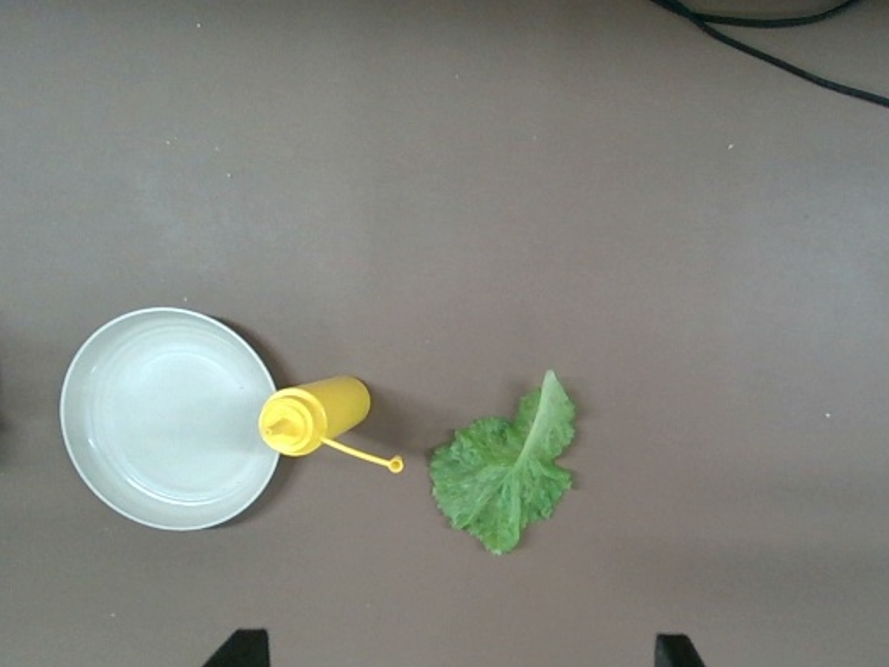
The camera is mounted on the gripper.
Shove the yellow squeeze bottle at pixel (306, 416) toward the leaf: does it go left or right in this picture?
right
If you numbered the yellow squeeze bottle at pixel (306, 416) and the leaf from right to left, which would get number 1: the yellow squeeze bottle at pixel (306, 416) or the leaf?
the leaf
